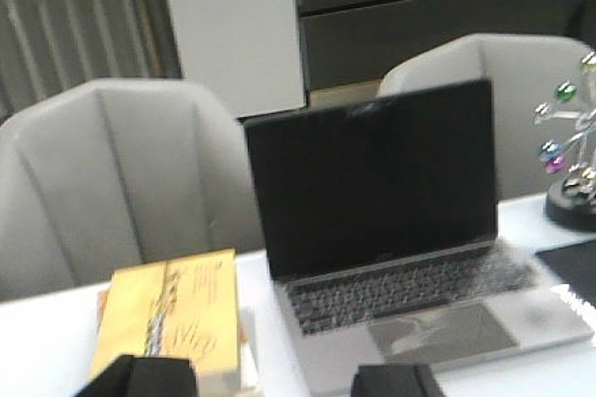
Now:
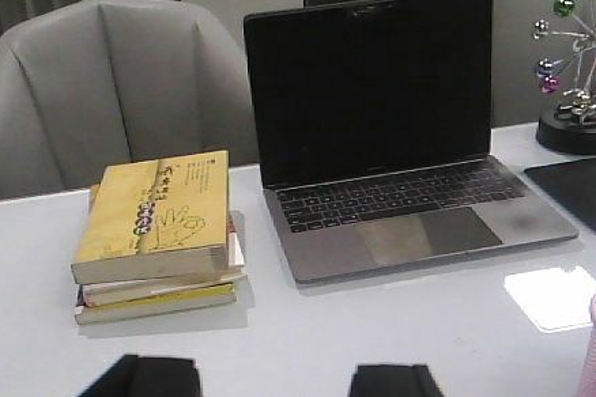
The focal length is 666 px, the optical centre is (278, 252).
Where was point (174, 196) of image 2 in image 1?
[183, 309]
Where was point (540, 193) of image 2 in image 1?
[553, 282]
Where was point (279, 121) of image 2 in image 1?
[285, 218]
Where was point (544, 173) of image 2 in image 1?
[556, 256]
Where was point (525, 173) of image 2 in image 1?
[536, 256]
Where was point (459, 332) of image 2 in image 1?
out of view
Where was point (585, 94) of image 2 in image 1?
[592, 172]
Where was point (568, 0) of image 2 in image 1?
[568, 87]
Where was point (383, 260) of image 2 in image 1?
hidden
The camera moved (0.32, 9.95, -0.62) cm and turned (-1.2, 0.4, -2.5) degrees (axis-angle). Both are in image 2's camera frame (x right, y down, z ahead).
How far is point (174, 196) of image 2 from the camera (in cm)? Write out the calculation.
Same point in image 1: (183, 309)
Lens distortion: small
With the camera's turn undone = (183, 309) rotated by (1.2, -0.4, 2.5) degrees = (176, 291)
Disparity in y = 291 - 196 = 95 px
Pixels from centre = 291 - 252 = 39 px
Depth = (focal length * move down - pixels from centre * move ahead) / disparity = (666 * 9.95 - 39 * (-0.62)) / 95 = (6626.7 - (-24.18)) / 95 = 6650.88 / 95 = 70.0 cm
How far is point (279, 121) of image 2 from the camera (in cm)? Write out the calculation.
Same point in image 1: (285, 218)
Lens distortion: small
With the camera's turn undone = (285, 218) rotated by (1.2, -0.4, 2.5) degrees = (282, 204)
Disparity in y = 204 - 121 = 83 px
Pixels from centre = 204 - 252 = -48 px
Depth = (focal length * move down - pixels from centre * move ahead) / disparity = (666 * 9.95 - (-48) * (-0.62)) / 83 = (6626.7 - 29.76) / 83 = 6596.94 / 83 = 79.5 cm
